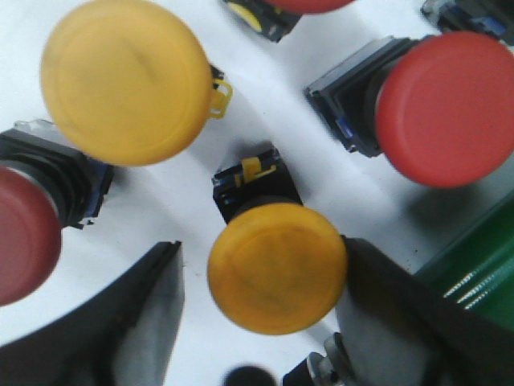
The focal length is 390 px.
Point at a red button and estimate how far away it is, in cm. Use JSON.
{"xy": [445, 112], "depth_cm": 9.8}
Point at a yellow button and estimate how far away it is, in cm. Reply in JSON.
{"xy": [279, 260], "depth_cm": 10.4}
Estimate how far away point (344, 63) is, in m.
0.160
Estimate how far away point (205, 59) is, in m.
0.092
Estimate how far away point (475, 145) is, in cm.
10.1
